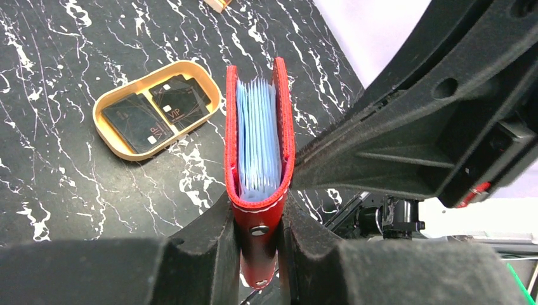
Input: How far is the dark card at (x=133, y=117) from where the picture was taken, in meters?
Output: Around 0.405 m.
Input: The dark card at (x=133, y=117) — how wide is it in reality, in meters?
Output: I'd estimate 0.084 m.
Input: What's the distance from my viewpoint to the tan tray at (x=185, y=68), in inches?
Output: Somewhere near 18.4 in.
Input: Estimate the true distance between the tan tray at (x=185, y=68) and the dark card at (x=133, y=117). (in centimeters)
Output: approx 12.7 cm
